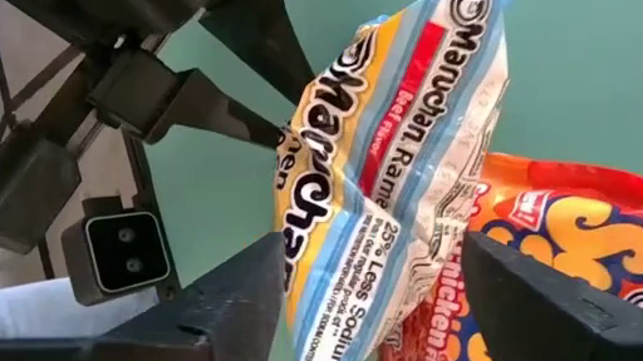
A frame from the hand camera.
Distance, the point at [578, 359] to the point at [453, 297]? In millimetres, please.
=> 87mm
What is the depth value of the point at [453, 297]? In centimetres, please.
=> 14.5cm
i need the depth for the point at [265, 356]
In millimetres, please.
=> 90mm
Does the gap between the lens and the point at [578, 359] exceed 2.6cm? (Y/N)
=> Y
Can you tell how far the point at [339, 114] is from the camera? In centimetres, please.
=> 13.7cm
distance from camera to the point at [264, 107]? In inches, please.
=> 9.0in
